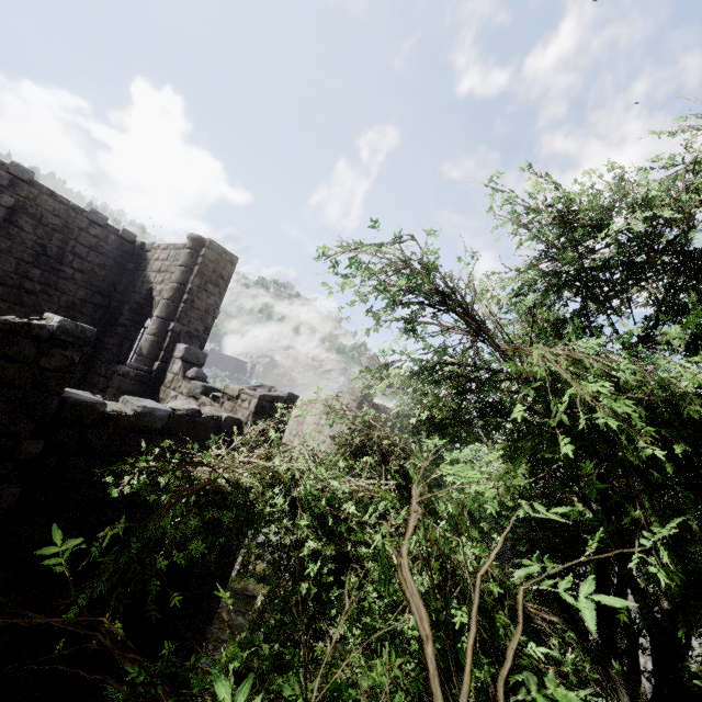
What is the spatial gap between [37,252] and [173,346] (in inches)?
238

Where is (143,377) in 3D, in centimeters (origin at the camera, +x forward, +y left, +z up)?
(1080, 640, -83)

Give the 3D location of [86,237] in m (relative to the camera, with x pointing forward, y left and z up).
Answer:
(13.03, 9.83, 4.21)

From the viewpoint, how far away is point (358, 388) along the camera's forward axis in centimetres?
2208

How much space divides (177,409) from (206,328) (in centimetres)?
539

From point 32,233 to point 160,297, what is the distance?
14.7 feet

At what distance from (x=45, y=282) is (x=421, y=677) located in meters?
15.7

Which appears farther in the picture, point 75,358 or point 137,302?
point 137,302

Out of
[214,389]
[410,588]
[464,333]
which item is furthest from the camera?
[214,389]

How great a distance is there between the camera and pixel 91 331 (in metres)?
5.31

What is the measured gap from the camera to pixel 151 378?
1091 cm

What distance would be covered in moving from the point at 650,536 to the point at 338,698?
3.86 feet

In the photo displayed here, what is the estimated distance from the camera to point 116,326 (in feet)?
44.2

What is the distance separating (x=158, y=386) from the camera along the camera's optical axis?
11.0m

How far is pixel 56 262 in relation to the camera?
1248 centimetres

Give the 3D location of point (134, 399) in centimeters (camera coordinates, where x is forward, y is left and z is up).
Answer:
(674, 416, -94)

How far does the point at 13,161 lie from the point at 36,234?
2.18m

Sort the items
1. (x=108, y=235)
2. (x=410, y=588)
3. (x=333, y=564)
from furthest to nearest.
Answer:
(x=108, y=235)
(x=333, y=564)
(x=410, y=588)

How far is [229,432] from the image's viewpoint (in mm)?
8180

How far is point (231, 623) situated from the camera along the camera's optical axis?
1520 centimetres

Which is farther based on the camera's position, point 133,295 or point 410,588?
point 133,295

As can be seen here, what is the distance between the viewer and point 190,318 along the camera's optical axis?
1156cm

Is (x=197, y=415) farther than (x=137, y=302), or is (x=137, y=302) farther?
(x=137, y=302)
